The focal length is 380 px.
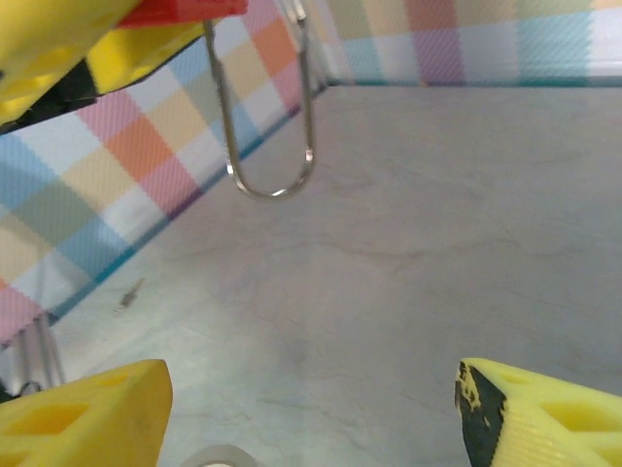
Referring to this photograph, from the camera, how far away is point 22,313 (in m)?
0.65

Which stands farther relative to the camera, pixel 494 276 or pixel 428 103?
pixel 428 103

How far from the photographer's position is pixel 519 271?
0.34 meters

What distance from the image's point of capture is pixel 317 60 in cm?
84.8

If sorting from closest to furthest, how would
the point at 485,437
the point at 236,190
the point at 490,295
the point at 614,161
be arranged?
1. the point at 485,437
2. the point at 490,295
3. the point at 614,161
4. the point at 236,190

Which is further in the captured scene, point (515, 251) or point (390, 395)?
point (515, 251)

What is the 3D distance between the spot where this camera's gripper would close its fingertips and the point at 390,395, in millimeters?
251

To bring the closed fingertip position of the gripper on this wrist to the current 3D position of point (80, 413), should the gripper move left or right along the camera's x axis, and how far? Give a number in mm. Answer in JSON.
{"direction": "left", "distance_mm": 43}

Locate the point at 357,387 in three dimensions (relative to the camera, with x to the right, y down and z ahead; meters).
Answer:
(0.044, 0.133, 0.331)

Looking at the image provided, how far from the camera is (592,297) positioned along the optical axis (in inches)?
11.83

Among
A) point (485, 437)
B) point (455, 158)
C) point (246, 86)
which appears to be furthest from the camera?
point (246, 86)

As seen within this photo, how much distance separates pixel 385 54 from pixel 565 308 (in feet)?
1.89

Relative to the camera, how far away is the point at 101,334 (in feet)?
1.78

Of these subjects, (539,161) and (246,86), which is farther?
(246,86)

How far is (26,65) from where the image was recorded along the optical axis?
7.2 centimetres

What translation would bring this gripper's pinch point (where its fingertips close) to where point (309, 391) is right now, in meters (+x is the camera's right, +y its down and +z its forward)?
(0.001, 0.108, 0.254)

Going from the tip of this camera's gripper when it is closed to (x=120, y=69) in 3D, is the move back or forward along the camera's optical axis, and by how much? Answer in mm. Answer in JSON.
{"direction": "forward", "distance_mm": 26}

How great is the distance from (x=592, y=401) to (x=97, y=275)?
0.77 meters

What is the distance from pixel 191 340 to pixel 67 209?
0.37 m

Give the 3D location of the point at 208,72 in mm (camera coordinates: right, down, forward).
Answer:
(-187, -309, 725)

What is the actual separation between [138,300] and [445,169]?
471mm

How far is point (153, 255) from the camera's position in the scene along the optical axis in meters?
0.64

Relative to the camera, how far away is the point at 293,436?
0.32 metres

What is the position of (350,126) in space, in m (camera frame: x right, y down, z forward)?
(0.077, -0.188, 0.665)

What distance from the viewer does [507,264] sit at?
1.157 feet

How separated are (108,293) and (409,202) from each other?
0.49 m

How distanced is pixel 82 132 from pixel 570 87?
0.74 meters
